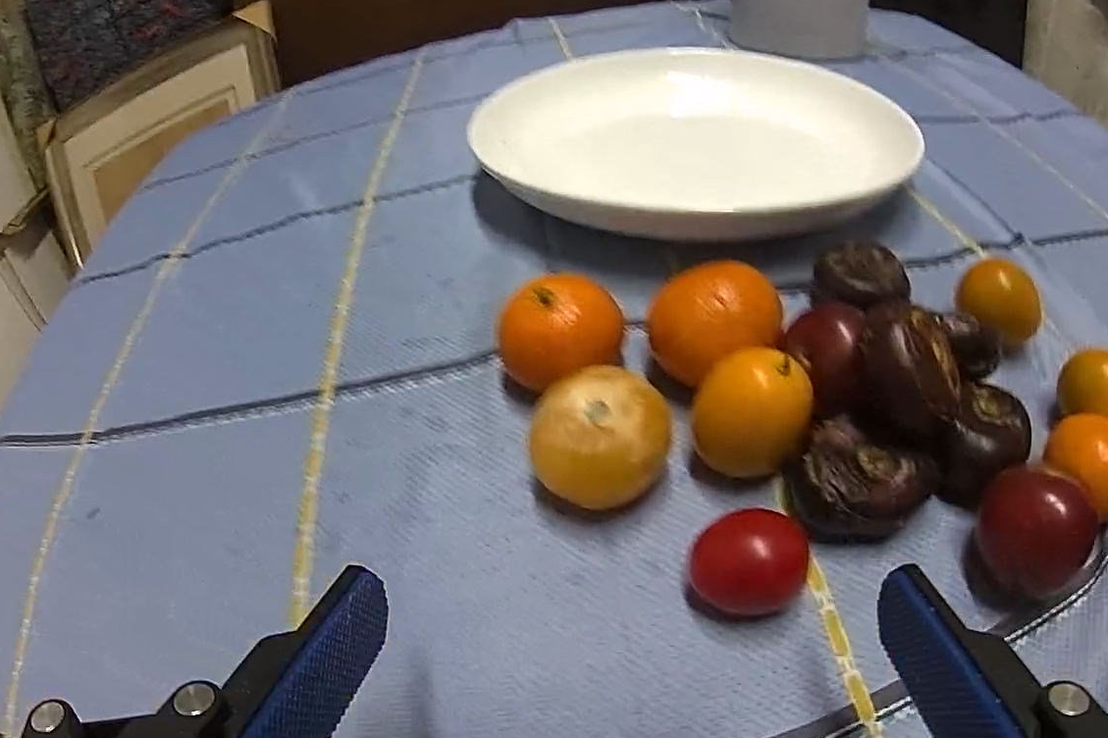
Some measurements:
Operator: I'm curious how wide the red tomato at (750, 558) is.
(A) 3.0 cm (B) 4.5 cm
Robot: A
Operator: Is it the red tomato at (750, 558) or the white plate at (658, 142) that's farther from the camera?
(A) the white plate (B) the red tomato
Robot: A
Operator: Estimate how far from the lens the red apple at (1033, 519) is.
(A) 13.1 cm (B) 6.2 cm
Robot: A
